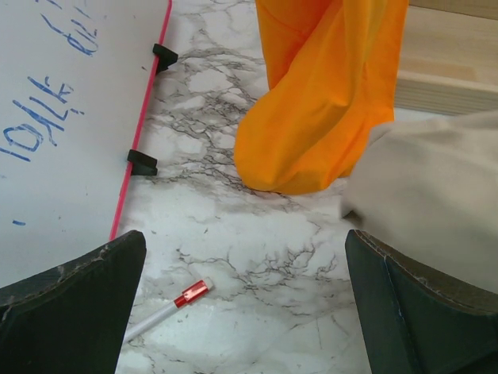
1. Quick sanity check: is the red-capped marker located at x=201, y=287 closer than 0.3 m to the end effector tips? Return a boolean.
True
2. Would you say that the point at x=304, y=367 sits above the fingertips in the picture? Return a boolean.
False
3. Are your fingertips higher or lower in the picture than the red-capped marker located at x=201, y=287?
Higher
